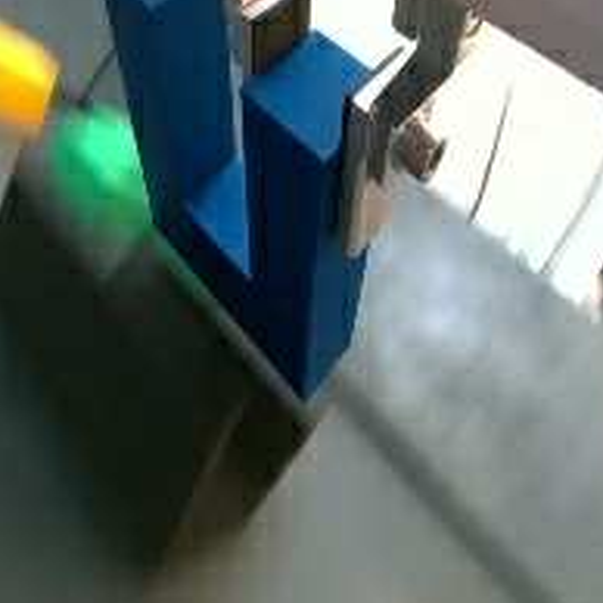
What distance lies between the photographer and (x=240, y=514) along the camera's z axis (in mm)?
190

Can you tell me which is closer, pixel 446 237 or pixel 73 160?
pixel 73 160

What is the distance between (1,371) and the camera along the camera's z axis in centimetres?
17.1

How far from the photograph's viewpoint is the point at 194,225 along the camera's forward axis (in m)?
0.19

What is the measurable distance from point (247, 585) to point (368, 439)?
185 millimetres

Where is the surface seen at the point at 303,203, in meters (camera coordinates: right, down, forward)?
(0.000, -0.020, 0.131)

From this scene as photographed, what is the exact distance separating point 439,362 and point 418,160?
29.1 centimetres

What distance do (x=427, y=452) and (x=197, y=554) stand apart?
0.720 feet

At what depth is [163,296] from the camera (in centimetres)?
23.7

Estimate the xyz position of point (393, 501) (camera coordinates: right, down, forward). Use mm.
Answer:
(55, 90, 299)

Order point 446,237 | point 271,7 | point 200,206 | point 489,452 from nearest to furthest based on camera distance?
1. point 271,7
2. point 200,206
3. point 489,452
4. point 446,237

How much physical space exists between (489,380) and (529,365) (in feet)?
0.12

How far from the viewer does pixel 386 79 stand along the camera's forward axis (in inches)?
4.28

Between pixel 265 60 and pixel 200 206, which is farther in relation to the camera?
pixel 200 206

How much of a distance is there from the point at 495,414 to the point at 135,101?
0.989 feet

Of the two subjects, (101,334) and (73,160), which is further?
(73,160)

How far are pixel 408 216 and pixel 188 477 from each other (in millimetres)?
349

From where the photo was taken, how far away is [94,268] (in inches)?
6.29

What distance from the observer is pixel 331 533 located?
0.23 metres

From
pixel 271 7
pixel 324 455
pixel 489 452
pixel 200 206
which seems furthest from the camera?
pixel 489 452

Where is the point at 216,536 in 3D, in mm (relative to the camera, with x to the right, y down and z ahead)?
(-31, 64, 178)

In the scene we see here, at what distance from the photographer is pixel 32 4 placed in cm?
44.8

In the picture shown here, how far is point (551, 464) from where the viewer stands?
34.9 centimetres
